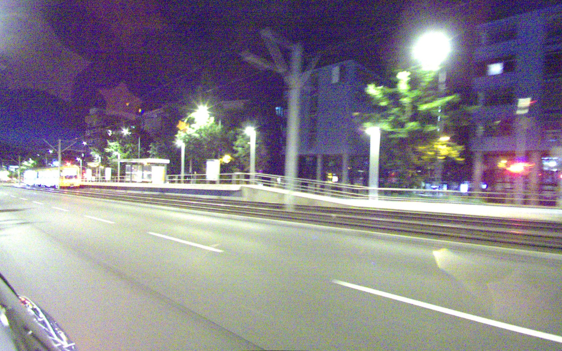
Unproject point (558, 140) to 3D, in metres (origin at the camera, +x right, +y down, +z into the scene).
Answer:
(27.56, -3.22, 28.54)

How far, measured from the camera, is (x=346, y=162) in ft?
150

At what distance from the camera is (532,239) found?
691 centimetres

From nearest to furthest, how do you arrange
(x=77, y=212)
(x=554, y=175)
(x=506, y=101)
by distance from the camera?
(x=77, y=212)
(x=554, y=175)
(x=506, y=101)

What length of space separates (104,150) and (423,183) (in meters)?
76.6

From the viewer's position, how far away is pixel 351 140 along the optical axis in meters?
45.7

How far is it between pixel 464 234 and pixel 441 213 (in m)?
5.38

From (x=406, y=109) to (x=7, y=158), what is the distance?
8634 centimetres

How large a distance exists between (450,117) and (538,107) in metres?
12.4

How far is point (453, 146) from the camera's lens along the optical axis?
2331 cm

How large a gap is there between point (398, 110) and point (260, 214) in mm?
18882

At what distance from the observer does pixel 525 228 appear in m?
8.53

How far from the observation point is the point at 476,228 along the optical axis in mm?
7716

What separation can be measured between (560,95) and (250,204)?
32353mm

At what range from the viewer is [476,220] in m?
10.6

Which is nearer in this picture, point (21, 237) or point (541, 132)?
point (21, 237)

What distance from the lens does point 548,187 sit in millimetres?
33753

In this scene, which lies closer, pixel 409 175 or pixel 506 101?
pixel 409 175

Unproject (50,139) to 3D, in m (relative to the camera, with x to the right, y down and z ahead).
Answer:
(-30.62, -4.63, 39.55)

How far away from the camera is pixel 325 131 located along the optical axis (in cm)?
4789

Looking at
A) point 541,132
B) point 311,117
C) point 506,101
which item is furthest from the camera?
point 311,117

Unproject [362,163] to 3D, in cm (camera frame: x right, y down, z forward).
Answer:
(1597, -201, 5420)

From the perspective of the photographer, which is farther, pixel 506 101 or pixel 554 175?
pixel 506 101
